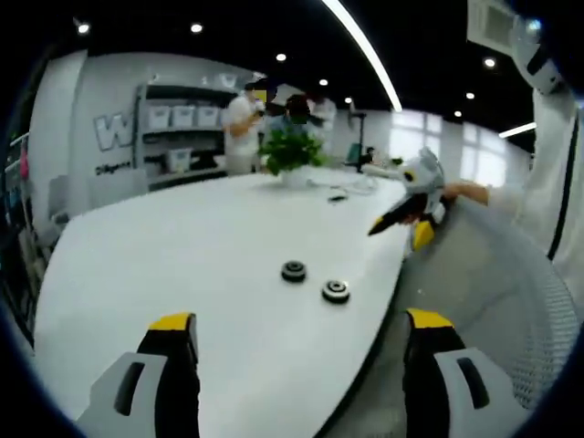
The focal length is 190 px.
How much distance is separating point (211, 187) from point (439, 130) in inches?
213.58

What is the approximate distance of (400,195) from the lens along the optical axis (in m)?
1.068

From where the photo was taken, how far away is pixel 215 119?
79.01 inches

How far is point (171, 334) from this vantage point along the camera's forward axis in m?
0.069

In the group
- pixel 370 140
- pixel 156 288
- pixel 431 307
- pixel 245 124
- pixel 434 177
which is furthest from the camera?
pixel 370 140

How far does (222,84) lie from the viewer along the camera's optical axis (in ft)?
6.212

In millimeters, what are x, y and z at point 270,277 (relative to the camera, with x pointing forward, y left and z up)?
(321, 44, -93)

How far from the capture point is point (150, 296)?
230 mm

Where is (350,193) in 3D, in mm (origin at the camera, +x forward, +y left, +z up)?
(983, -284, 155)

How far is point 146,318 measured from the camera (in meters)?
0.190

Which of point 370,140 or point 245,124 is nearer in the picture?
point 245,124

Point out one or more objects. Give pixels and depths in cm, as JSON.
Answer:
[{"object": "potted plant", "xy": [290, 151], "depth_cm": 88.7}]

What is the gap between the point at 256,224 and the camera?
1.745ft

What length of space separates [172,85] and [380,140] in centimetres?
491.8

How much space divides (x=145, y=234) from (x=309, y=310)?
18.73 inches

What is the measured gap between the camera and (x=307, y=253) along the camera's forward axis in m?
0.403

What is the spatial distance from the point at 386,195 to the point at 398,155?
435.0 centimetres

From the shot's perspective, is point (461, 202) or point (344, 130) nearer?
point (461, 202)
